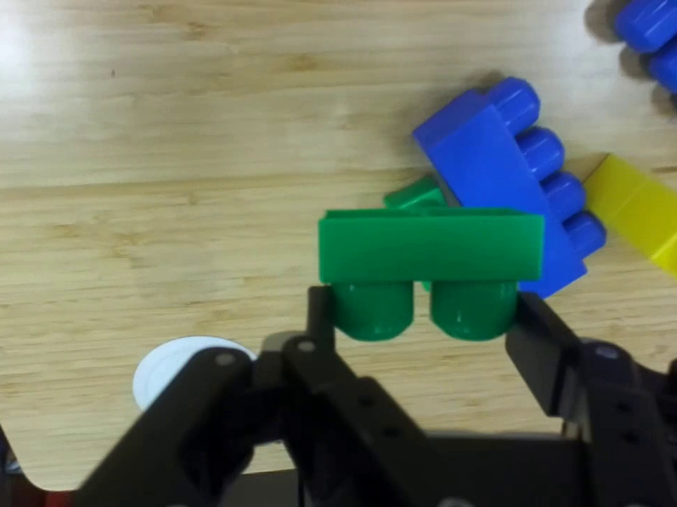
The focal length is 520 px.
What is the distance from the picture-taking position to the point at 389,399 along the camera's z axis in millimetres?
96

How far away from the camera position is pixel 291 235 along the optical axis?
0.302 meters

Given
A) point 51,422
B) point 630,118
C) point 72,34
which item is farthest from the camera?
point 51,422

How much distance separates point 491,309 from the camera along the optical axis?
0.141 m

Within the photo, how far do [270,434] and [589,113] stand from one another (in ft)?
0.838

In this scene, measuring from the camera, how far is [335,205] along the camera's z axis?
0.971 ft

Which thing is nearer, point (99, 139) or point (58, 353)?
point (99, 139)

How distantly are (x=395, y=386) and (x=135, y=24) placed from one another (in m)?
0.286

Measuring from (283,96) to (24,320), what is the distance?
207 mm

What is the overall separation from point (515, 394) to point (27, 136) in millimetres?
368

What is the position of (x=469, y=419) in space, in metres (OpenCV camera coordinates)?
(0.105, 0.133, 0.415)

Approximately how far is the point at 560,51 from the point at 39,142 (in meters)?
0.266

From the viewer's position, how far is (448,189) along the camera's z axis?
285mm

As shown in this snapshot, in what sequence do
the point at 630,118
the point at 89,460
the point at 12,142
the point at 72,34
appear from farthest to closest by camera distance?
the point at 89,460, the point at 630,118, the point at 12,142, the point at 72,34

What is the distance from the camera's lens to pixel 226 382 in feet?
0.349

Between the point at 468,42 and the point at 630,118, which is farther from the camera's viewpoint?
the point at 630,118

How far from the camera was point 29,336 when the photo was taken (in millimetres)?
317

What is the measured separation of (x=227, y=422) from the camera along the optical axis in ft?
0.349

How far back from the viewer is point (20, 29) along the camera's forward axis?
0.755 feet

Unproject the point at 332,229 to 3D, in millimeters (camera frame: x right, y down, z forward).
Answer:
(-2, -6, 135)

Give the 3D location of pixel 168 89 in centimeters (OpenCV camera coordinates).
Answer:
(-8.2, -8.0, 25.2)

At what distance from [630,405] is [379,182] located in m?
0.209
